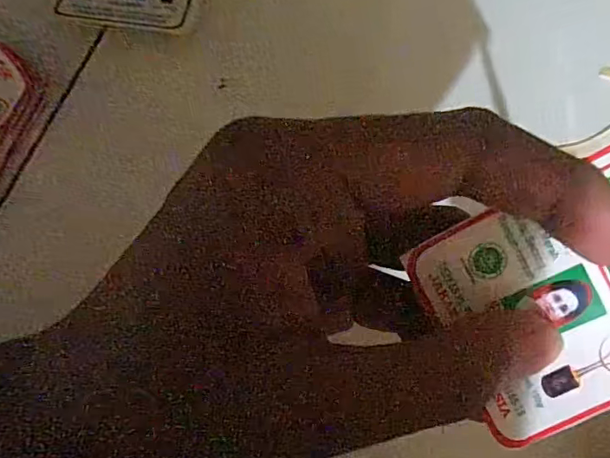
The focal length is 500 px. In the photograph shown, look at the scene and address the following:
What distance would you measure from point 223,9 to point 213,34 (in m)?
0.01

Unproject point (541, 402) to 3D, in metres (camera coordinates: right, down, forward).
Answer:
(0.058, 0.042, 0.112)

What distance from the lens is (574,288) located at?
11.0 cm

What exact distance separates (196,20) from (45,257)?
0.398 ft

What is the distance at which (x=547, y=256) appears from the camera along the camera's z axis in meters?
0.11

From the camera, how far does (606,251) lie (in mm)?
98

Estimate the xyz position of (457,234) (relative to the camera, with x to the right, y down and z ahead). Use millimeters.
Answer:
(37, 2, 117)

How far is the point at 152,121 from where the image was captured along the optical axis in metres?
0.23

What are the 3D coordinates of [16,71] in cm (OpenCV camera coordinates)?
(-11.9, -6.2, 22.9)

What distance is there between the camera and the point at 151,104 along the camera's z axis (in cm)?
23.3

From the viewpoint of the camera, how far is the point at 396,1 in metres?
0.24

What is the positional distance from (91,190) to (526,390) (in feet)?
0.70

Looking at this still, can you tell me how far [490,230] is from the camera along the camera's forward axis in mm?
115

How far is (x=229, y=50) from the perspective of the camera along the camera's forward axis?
0.755ft

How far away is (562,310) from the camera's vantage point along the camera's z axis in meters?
0.11

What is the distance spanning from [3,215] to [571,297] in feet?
0.70
